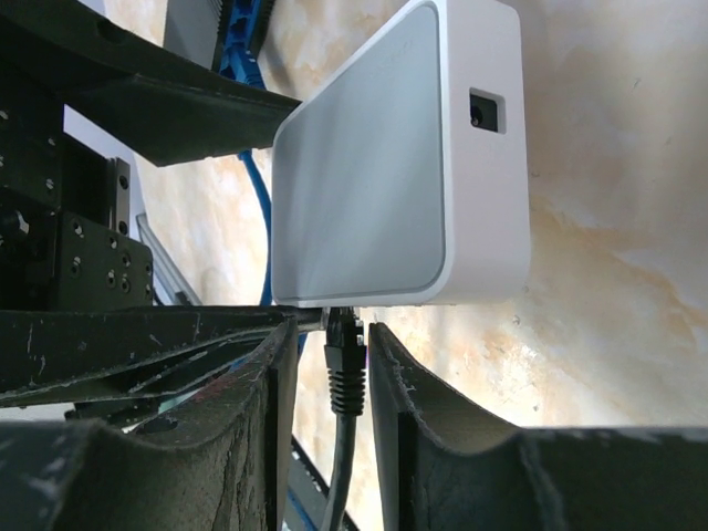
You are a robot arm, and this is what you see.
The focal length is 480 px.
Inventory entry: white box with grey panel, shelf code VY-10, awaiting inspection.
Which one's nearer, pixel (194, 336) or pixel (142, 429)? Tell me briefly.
Pixel (142, 429), it seems.

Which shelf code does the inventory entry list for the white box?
VY-10

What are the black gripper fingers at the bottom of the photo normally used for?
Grasping and holding objects.

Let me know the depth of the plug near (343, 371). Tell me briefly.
Around 14.5 cm.

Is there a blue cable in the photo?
Yes, a blue cable is visible on the left side.

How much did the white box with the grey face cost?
The photo can't tell us what the box cost.

